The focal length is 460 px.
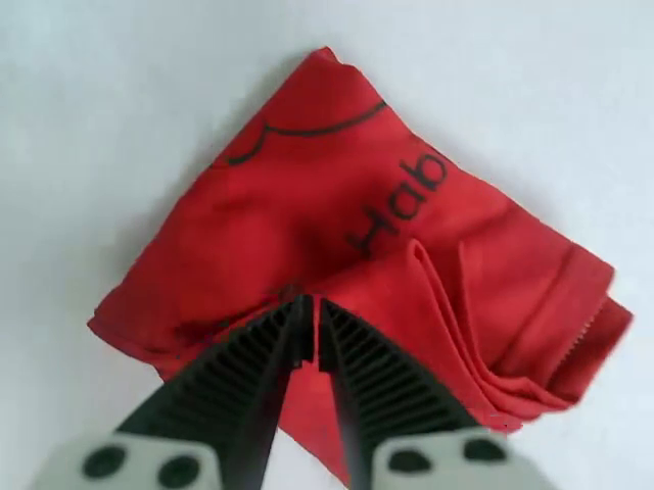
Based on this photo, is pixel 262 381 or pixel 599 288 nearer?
pixel 262 381

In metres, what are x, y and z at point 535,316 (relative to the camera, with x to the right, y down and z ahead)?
(0.077, 0.028, 0.179)

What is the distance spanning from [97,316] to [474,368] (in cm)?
14.3

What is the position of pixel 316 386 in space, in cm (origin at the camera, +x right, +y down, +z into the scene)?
(-0.8, 5.5, 18.1)

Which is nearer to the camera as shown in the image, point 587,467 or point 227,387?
point 227,387

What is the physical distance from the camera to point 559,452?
0.214 metres

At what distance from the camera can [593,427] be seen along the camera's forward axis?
0.215 metres

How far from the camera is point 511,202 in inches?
7.54

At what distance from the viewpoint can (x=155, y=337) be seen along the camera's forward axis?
17.1 centimetres

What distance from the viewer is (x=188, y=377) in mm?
95

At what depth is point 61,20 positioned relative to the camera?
0.606 ft

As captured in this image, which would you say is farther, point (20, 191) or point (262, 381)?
point (20, 191)

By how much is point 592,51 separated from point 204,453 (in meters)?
0.222

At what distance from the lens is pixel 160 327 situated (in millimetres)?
172

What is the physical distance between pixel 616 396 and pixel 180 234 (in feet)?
0.684

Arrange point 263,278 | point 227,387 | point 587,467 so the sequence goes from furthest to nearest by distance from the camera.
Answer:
point 587,467 > point 263,278 > point 227,387

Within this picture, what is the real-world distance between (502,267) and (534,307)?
0.77 inches

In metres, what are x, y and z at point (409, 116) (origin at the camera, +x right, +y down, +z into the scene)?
(0.031, -0.055, 0.198)

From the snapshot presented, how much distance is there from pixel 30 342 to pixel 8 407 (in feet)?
0.097

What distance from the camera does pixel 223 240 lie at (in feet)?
0.578

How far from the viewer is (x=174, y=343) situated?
0.563 ft

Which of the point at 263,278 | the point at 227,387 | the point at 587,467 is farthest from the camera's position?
the point at 587,467

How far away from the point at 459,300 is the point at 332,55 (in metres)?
0.113
